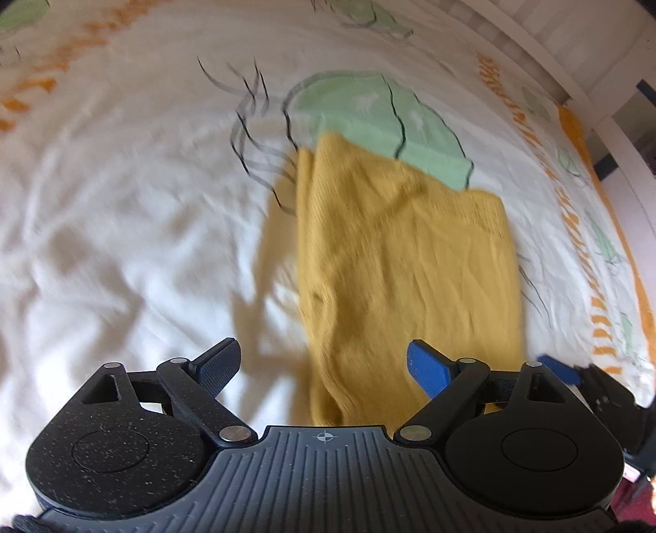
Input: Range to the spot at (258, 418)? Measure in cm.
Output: Its depth is about 14.8 cm.
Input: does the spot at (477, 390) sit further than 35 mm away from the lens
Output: Yes
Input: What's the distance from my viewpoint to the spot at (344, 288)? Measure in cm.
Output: 18.9 cm from the camera.
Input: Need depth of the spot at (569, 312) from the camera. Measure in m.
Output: Approximately 0.319 m.
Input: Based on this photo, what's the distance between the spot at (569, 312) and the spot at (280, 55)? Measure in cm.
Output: It comes to 51.7 cm.
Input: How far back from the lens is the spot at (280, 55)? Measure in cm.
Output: About 31.7 cm.
